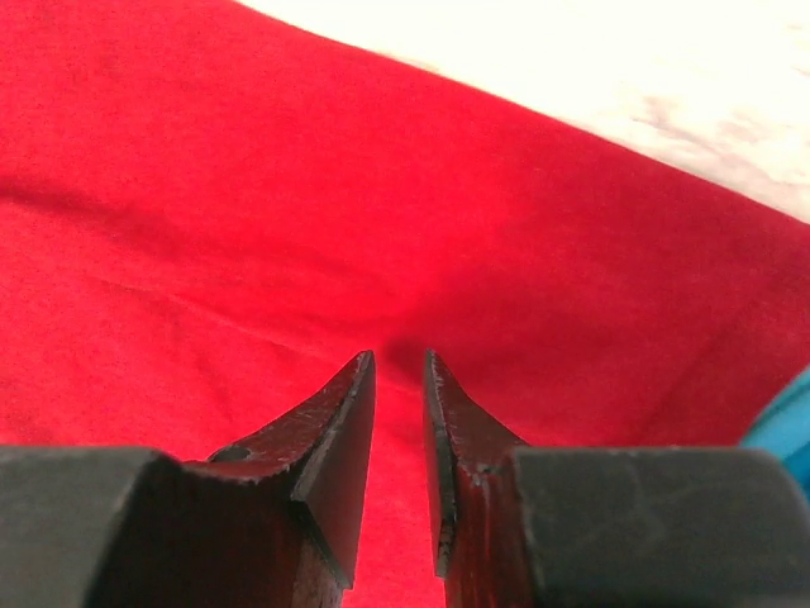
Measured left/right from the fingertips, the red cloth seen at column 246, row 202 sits 4.7 centimetres left.
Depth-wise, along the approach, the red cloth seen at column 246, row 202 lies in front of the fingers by 4.0 centimetres.
